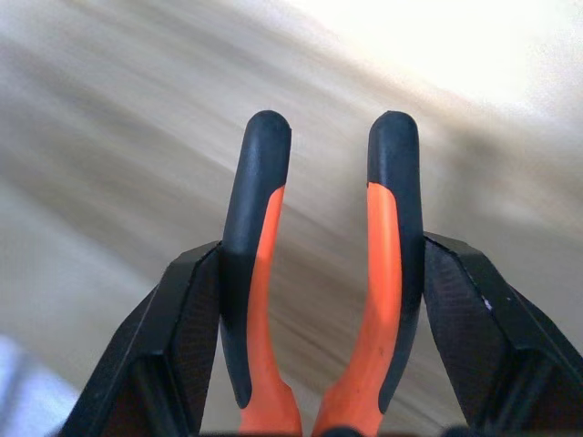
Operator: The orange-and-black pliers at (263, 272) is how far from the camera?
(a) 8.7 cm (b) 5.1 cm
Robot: a
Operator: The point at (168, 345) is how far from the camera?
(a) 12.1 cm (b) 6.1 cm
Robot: b
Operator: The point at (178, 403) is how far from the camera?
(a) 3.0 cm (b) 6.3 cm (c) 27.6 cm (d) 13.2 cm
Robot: b
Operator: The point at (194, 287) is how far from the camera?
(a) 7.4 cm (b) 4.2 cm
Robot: a
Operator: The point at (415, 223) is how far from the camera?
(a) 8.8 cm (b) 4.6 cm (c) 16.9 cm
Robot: a
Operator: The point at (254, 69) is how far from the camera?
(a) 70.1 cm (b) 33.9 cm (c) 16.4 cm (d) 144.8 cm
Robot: c
